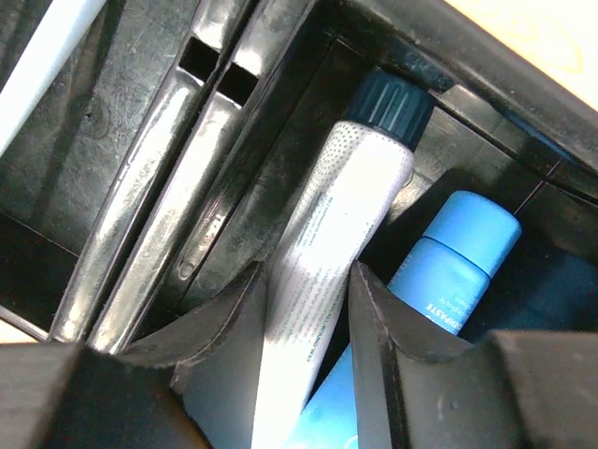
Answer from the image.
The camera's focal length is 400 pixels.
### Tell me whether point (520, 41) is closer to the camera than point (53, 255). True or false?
True.

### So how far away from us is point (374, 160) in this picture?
128 mm.

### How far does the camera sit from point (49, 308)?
169 mm.

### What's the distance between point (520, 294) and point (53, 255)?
198 mm.

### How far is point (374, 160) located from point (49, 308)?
146 mm.

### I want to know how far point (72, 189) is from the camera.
183 mm.

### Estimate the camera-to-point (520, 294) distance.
135 mm.

